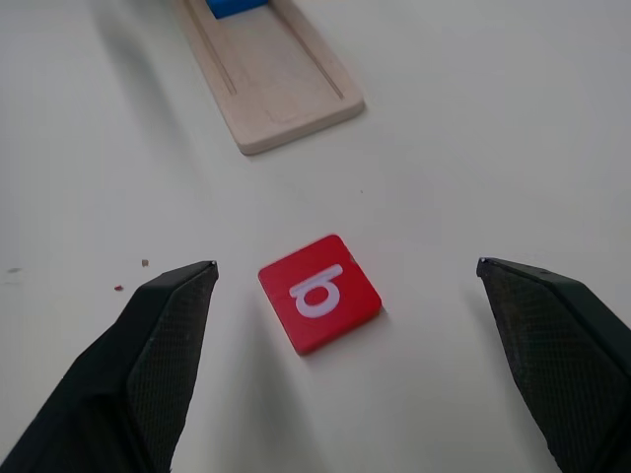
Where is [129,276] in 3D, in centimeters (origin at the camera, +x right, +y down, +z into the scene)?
(-6.9, 1.5, 14.7)

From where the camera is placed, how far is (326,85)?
18.5cm

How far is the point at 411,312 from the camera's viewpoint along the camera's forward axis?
0.134 metres

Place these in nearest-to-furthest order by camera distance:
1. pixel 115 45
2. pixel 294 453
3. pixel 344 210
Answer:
1. pixel 294 453
2. pixel 344 210
3. pixel 115 45

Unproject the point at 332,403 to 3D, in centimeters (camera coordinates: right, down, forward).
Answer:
(0.6, 5.3, 12.2)

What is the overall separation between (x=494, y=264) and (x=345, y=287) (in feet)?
0.163

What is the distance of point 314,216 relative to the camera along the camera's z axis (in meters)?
0.155

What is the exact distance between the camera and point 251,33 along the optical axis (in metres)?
0.203

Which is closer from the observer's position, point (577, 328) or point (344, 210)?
point (577, 328)

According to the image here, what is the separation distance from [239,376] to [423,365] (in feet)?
0.196

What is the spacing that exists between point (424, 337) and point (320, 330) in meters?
0.035

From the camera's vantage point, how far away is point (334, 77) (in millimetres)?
187

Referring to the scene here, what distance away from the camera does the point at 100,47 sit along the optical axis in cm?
20.9

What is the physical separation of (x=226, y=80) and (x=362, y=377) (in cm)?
14.9

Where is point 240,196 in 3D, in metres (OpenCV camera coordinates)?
(-0.030, -0.017, 0.162)

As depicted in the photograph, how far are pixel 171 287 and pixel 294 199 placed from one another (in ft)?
0.295

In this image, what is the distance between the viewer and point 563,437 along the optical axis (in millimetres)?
69

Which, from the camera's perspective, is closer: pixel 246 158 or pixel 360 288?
pixel 360 288

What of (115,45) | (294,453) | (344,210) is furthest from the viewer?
(115,45)

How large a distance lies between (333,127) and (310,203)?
4.3 cm

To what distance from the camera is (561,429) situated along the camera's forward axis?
0.070 m

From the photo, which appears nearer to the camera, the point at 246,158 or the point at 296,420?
the point at 296,420

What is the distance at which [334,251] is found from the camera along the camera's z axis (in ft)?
0.452
